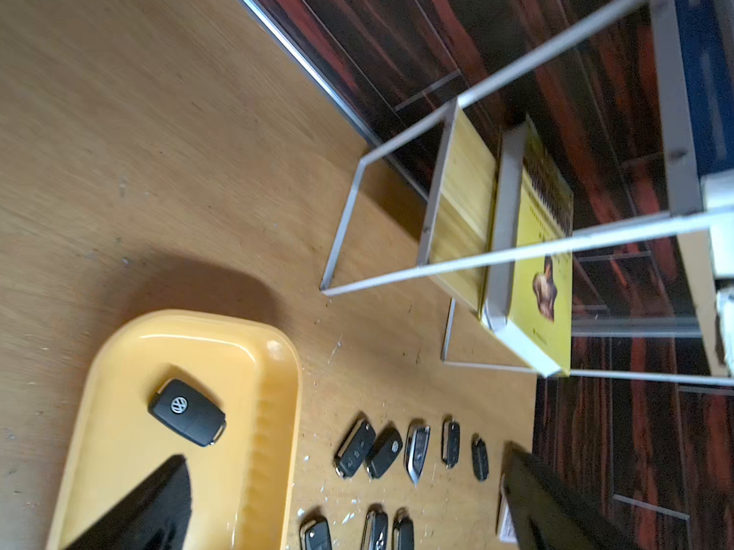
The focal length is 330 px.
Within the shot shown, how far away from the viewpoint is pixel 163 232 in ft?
0.984

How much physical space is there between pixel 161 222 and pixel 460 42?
37.6cm

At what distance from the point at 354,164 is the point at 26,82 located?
357 mm

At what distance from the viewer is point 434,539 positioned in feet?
1.754

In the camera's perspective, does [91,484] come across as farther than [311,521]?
No

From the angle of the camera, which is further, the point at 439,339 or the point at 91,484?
the point at 439,339

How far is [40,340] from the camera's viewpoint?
0.230 m

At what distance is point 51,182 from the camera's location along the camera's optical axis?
0.246 m

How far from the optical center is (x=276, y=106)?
41.1 centimetres

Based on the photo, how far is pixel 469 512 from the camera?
2.018 ft

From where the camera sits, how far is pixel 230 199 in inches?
13.85

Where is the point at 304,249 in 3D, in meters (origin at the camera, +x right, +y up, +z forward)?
(-0.080, 0.030, 0.416)

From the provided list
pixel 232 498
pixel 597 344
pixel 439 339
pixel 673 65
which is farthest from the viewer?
pixel 597 344

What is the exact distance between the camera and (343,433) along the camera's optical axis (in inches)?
16.78

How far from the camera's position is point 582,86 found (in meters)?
0.395

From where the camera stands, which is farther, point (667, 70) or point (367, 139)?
point (367, 139)

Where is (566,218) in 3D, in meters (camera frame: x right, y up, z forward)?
(0.283, 0.075, 0.495)

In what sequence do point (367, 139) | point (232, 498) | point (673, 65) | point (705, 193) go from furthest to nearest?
1. point (367, 139)
2. point (232, 498)
3. point (673, 65)
4. point (705, 193)

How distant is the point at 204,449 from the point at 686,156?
0.415 meters

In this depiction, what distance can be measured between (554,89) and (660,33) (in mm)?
163

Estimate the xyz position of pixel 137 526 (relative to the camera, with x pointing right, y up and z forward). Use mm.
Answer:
(-51, -52, 67)

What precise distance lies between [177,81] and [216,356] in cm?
26.7

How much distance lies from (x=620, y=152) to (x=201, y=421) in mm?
572
